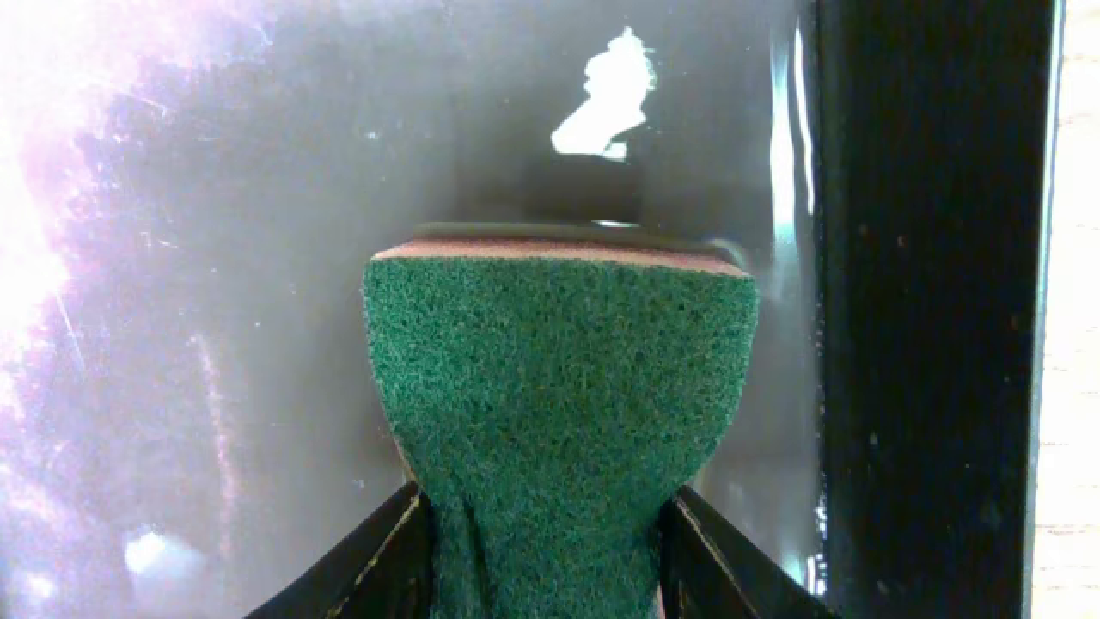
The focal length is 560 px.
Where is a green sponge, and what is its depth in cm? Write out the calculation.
Location: (559, 396)
Opposite edges: (387, 421), (731, 421)
Apparent size = 731 − 387 = 344 px
True size ≈ 5.0 cm
Depth = focal length × true size / apparent size = 560 × 5.0 / 344 = 8.1 cm
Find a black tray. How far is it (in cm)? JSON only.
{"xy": [172, 258], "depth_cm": 10.3}
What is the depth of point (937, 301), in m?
0.075
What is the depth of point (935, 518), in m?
0.080
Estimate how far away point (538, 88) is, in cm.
9.7
